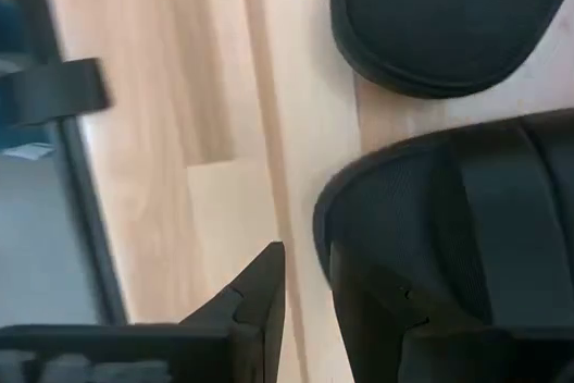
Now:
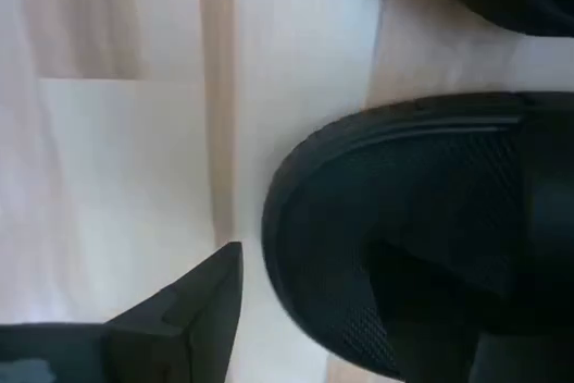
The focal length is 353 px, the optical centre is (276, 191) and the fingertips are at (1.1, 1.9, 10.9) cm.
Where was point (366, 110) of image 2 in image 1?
[361, 153]
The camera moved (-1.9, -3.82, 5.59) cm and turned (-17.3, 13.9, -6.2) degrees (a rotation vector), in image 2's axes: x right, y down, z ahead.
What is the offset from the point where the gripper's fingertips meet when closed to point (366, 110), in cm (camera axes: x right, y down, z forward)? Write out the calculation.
In image 1: (361, 153)
Lens distortion: small
Without the rotation = (361, 153) rotated by (17.3, -13.9, 6.2) degrees = (286, 46)
Parallax in x = 286 − 366 = -80 px
Pixels from centre = 286 − 276 = 10 px
Depth = (focal length × move right − pixels from centre × move ahead) ÷ parallax = (353 × (-1.9) − 10 × 5.59) ÷ (-80) = (-670.7 − 55.9) ÷ (-80) = -726.6 ÷ (-80) = 9.1 cm
Right of the camera = (x − centre x) × depth ÷ focal length = (366 − 276) × 9.1 ÷ 353 = 2.3 cm
Down from the camera = (y − centre y) × depth ÷ focal length = (110 − 191) × 9.1 ÷ 353 = -2.1 cm
From the fingertips = (right, down, depth) − fingertips = (2.3, -2.1, 9.1) − (1.1, 1.9, 10.9) = (1.2, -4.0, -1.8) cm
Between the fingers? no
